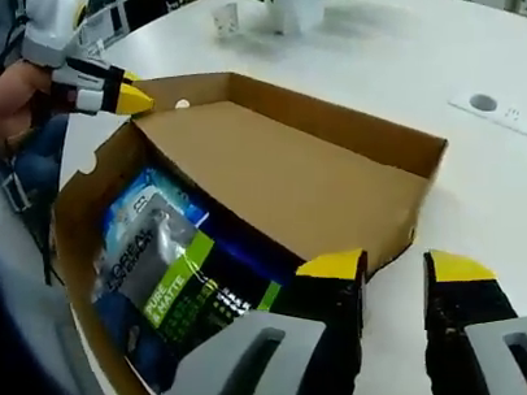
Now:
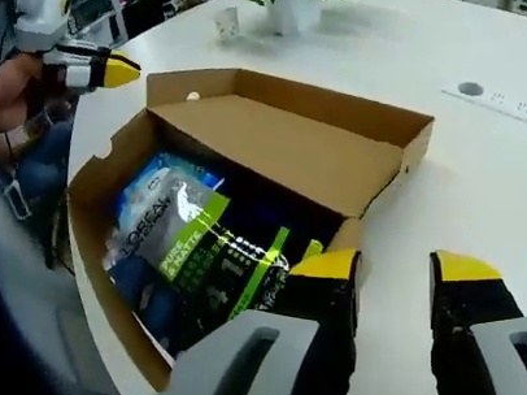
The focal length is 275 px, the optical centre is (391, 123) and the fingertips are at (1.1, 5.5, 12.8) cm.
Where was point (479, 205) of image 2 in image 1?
[492, 237]
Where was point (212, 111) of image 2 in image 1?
[202, 121]
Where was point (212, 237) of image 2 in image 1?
[196, 284]
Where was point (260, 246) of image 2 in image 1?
[247, 301]
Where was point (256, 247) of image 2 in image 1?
[243, 302]
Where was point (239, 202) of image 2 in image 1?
[224, 245]
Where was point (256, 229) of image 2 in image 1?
[243, 281]
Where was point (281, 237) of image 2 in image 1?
[270, 294]
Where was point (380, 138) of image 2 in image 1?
[387, 161]
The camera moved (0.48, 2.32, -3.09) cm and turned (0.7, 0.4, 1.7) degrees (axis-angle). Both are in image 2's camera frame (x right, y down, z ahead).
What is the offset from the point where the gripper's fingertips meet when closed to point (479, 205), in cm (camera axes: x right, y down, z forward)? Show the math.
In image 1: (492, 237)
Lens distortion: too large to triangulate
Depth by eye ≈ 24.8 cm
Right of the camera ≈ 8.5 cm
Down from the camera ≈ 8.0 cm
From the fingertips = (right, down, depth) - fingertips = (8.5, 8.0, 24.8) - (1.1, 5.5, 12.8) = (7.4, 2.5, 12.0) cm
Is that point where the fingertips would close? no
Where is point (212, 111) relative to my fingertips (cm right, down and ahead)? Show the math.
In image 1: (202, 121)
Lens distortion: too large to triangulate
Depth by eye ≈ 26.9 cm
Right of the camera ≈ -20.8 cm
Down from the camera ≈ -1.4 cm
From the fingertips = (right, down, depth) - fingertips = (-20.8, -1.4, 26.9) - (1.1, 5.5, 12.8) = (-21.9, -6.9, 14.1) cm
Is that point where the fingertips would close? no
